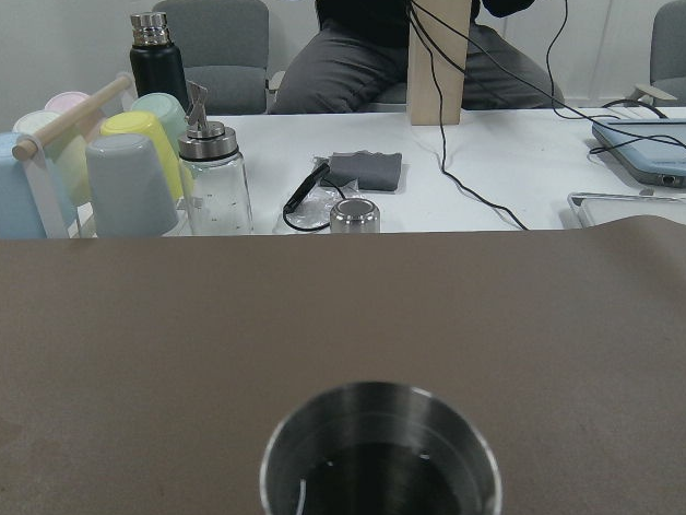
depth from camera for point x=2, y=308
=> Roughly 13.4 inches.
depth from camera for point x=214, y=199
=> Roughly 17.8 inches.
depth from camera for point x=483, y=460
=> Roughly 4.3 inches.
depth from camera for point x=642, y=123
=> Roughly 34.1 inches.
depth from camera for point x=83, y=162
=> Roughly 20.8 inches.
